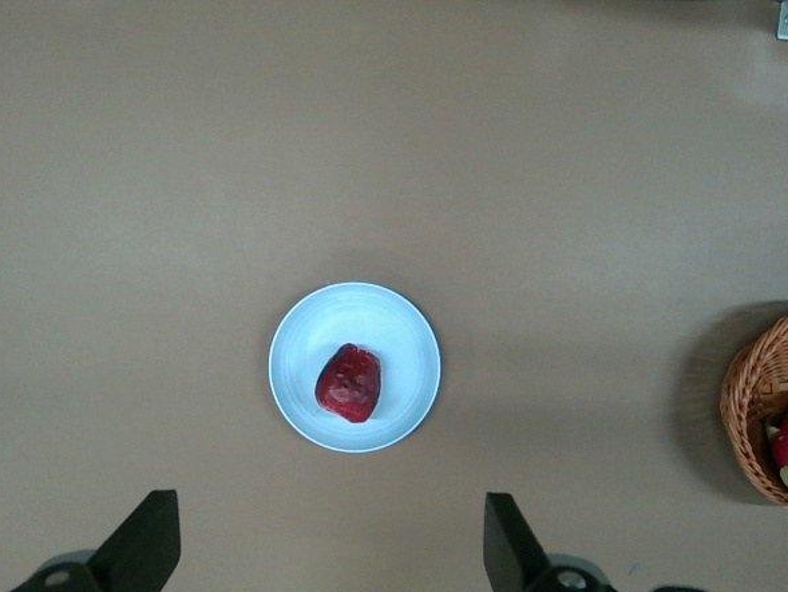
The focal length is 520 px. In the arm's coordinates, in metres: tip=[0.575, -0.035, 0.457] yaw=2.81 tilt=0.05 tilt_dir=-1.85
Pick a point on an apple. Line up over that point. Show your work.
Apple: pixel (349, 382)
Going straight down, the gripper lands at: (356, 372)
Error right in the picture: about -0.007 m
Error up in the picture: about -0.009 m
Picture right, in the arm's axes = (cos(yaw), sin(yaw)) = (cos(2.81), sin(2.81)) = (-0.946, 0.326)
Picture up, in the arm's axes = (-sin(yaw), cos(yaw)) = (-0.326, -0.946)
Move = error right * picture right + error up * picture up = -0.007 * (-0.946, 0.326) + (-0.009) * (-0.326, -0.946) = (0.010, 0.006) m
New position = tip + move = (0.575, -0.035) + (0.010, 0.006) = (0.585, -0.029) m
Distance to move = sqrt(0.010^2 + 0.006^2) = 0.012 m
Lined up before the move (within 0.02 m)? 0.012 < 0.02, so yes
